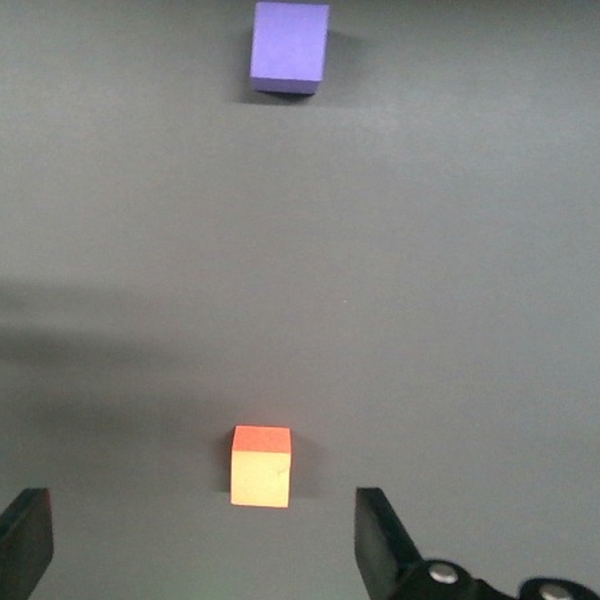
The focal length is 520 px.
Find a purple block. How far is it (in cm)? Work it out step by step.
Pixel: (291, 32)
Edge pixels: (253, 44), (324, 50)
Apparent size = sqrt((324 - 253)**2 + (50 - 44)**2) = 71 px
Physical size ~ 6.1 cm
Depth = focal length * physical size / apparent size = 520 * 6.1 / 71 = 44.7 cm
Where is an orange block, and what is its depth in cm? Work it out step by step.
Pixel: (260, 447)
Edge pixels: (258, 505), (263, 427)
Apparent size = sqrt((263 - 258)**2 + (505 - 427)**2) = 78 px
Physical size ~ 8.2 cm
Depth = focal length * physical size / apparent size = 520 * 8.2 / 78 = 54.7 cm
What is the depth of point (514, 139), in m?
0.497
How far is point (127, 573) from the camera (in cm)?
64.9
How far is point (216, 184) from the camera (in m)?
0.531
